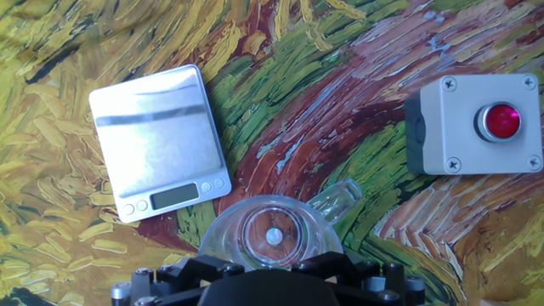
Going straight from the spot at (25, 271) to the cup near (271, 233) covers 230mm.
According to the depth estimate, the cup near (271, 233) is 358mm from the camera.
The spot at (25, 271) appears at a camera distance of 356mm.
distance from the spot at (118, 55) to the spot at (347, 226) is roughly 271mm
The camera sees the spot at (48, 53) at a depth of 367mm.
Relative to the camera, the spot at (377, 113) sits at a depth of 367mm.
